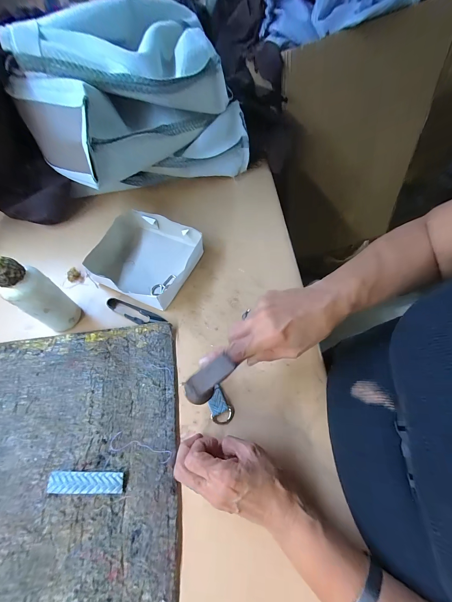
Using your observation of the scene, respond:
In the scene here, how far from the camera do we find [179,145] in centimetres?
43.5

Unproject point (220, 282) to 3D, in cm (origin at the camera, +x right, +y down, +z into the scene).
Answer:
(-0.8, -2.7, 38.5)

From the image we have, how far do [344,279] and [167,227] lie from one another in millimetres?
290

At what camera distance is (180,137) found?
42.5 cm

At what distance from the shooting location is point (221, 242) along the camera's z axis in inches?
17.03

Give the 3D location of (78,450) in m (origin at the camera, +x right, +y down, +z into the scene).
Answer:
(-0.164, 0.168, 0.263)

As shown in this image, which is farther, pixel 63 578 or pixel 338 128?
pixel 338 128

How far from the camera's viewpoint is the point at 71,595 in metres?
0.206

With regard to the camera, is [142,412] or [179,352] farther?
[179,352]

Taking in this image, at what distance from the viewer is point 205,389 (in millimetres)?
213

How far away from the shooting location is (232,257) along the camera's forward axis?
0.417 metres

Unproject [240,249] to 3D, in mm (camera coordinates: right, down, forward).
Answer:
(26, -88, 431)

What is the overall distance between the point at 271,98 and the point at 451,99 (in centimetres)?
105.5

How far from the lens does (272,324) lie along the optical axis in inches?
8.75

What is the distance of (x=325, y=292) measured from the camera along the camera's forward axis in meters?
0.245

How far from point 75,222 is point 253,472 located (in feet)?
1.573

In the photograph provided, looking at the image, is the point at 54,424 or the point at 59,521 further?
the point at 54,424

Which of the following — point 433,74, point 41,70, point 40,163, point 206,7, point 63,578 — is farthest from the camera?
point 206,7

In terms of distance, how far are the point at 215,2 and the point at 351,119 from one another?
21.78 inches

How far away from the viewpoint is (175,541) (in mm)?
224

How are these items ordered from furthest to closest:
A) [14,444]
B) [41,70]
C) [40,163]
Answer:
[40,163]
[41,70]
[14,444]

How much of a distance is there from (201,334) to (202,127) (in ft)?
1.211

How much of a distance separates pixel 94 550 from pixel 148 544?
50mm
